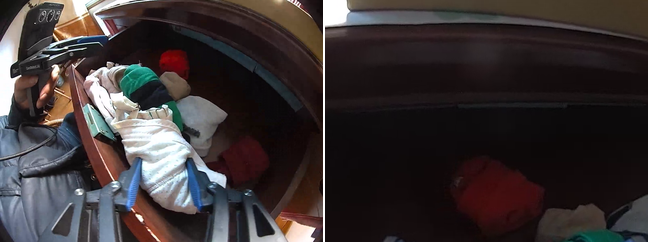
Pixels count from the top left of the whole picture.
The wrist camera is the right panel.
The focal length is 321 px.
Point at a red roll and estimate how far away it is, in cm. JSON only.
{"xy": [496, 196], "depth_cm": 23.7}
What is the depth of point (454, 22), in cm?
15.2
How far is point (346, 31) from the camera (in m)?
0.133
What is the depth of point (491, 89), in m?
0.193
